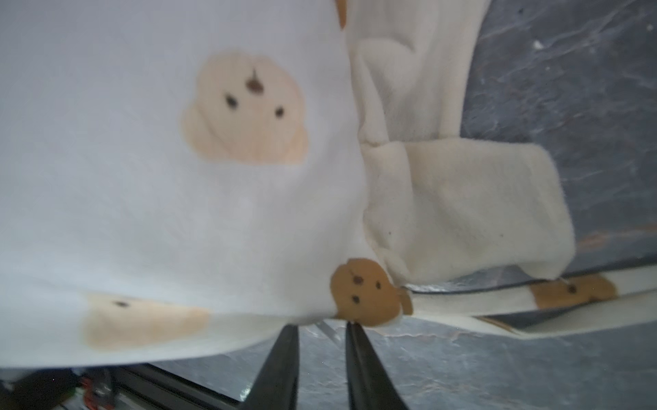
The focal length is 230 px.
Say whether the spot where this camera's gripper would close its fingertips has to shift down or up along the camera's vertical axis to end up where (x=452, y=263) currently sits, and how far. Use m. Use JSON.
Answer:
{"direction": "up", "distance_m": 0.022}

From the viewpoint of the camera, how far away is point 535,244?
110 millimetres

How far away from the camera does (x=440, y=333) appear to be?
0.142 metres

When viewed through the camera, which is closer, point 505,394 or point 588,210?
point 588,210

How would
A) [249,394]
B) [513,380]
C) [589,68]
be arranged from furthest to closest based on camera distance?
[513,380], [589,68], [249,394]

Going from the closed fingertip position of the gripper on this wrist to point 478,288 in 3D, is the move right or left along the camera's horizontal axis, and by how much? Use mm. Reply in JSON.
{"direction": "right", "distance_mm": 87}

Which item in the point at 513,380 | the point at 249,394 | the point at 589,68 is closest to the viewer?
the point at 249,394

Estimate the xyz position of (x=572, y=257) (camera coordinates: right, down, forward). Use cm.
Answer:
(11.9, 2.3, 10.9)

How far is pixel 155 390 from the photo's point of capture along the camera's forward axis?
28.9 cm

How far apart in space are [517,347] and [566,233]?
6.4cm

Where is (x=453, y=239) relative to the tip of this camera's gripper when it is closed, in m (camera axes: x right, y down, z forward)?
(0.067, -0.034, 0.024)

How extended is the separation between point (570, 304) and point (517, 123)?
86mm

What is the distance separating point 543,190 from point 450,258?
0.166ft

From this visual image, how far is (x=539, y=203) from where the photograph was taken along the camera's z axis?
0.109m

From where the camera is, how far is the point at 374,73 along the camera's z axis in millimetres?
118

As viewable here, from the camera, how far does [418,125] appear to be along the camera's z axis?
122mm

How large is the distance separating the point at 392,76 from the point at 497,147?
6.0 cm

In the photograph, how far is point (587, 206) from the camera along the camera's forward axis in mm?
108

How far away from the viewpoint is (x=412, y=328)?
0.488ft

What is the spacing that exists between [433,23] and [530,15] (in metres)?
0.043

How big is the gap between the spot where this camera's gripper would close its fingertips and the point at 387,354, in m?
0.090

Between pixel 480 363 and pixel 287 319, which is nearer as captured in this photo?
pixel 287 319

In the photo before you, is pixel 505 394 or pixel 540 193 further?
pixel 505 394

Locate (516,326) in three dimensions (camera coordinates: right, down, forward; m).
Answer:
(0.103, 0.061, 0.122)

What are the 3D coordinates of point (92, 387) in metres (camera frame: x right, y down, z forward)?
(-0.343, 0.255, 0.342)

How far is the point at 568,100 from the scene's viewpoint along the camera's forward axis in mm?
105
